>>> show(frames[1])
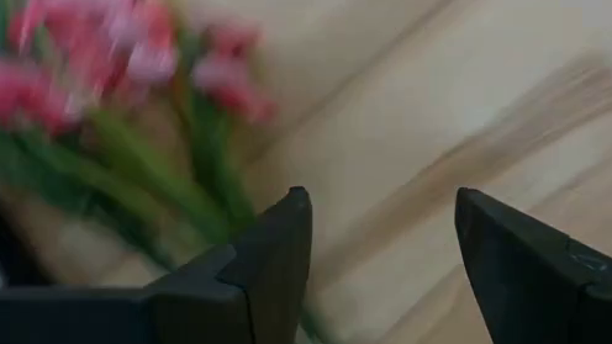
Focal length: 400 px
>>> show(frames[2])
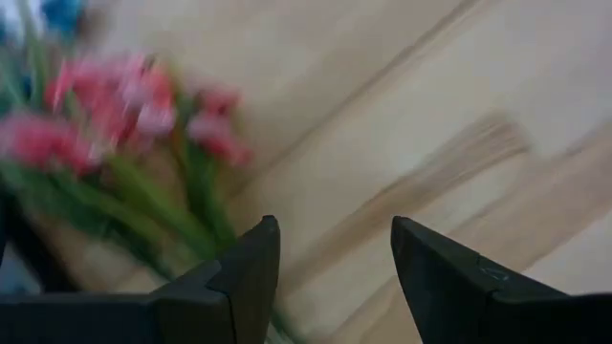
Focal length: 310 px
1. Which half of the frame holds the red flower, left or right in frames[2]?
left
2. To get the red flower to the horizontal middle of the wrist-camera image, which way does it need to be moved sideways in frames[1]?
right
